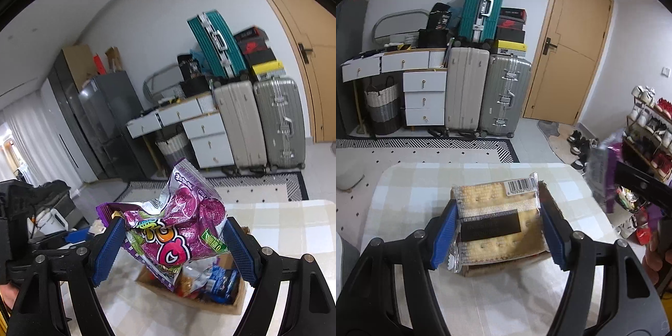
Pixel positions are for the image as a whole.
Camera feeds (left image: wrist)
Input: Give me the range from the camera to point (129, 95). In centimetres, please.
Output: 185.1 centimetres
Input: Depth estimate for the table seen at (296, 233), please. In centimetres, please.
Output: 25.6 centimetres
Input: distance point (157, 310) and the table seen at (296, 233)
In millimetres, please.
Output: 366 millimetres
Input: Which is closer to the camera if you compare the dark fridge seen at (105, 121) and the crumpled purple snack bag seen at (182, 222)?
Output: The crumpled purple snack bag
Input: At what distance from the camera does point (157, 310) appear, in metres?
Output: 0.237 metres
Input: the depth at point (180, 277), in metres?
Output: 0.203 metres
